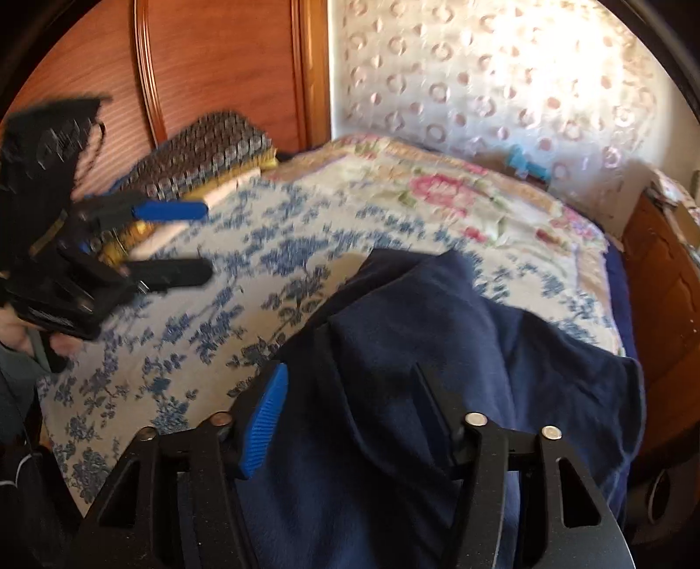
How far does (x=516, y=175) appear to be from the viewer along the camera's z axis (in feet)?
4.194

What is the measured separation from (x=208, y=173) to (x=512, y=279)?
0.414 m

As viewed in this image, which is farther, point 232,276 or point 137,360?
point 232,276

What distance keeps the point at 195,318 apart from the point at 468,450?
0.811 ft

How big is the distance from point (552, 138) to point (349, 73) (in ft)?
5.001

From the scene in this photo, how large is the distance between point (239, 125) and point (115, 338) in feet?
1.198

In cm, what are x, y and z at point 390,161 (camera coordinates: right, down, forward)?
(19.3, -60.4, 105.7)

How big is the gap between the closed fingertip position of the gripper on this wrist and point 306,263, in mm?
175

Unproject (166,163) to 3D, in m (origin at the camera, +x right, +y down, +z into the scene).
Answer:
(-0.286, -0.220, 0.324)

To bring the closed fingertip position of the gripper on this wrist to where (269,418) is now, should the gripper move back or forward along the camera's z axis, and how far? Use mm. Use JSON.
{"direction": "back", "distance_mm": 42}

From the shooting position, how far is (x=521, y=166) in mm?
1272

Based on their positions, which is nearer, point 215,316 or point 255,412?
point 255,412

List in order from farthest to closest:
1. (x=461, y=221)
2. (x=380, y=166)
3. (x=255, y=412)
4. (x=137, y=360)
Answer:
(x=380, y=166) → (x=461, y=221) → (x=137, y=360) → (x=255, y=412)

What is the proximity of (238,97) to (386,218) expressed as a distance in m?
0.922

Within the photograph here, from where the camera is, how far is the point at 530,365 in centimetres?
17.1

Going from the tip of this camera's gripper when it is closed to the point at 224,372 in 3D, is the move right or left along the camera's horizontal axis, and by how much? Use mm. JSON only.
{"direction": "left", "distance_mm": 100}

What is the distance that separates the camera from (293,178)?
2.813 feet

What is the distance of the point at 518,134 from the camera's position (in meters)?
1.239

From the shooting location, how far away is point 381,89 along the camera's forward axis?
1.535m

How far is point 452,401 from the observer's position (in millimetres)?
83

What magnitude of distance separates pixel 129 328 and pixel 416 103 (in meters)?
2.020

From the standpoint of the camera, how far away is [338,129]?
1.973 meters

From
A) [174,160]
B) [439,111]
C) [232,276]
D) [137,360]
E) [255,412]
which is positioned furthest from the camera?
[439,111]

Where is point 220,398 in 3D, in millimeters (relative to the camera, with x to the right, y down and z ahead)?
(-97, 75, 187)

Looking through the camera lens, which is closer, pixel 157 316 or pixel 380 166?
pixel 157 316

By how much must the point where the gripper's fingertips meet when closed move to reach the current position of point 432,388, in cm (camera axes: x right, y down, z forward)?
(3.0, -0.6, -3.8)

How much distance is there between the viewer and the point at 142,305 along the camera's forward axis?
238mm
